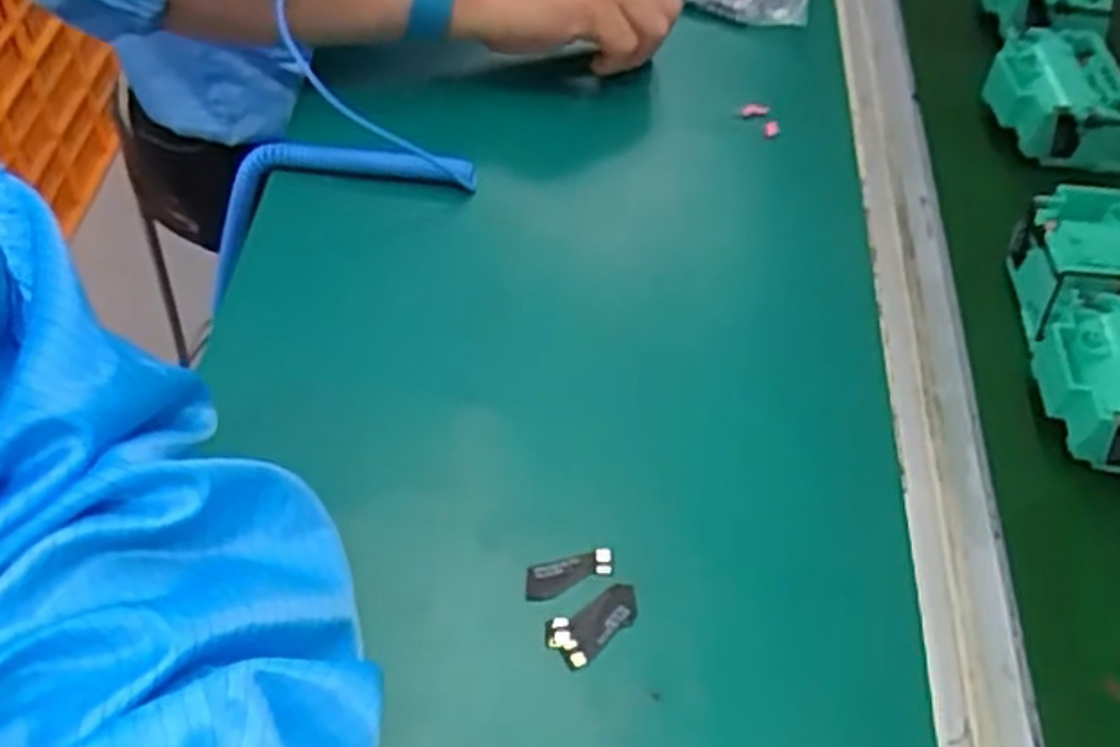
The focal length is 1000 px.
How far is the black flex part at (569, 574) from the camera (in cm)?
38.4
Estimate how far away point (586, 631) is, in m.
0.372
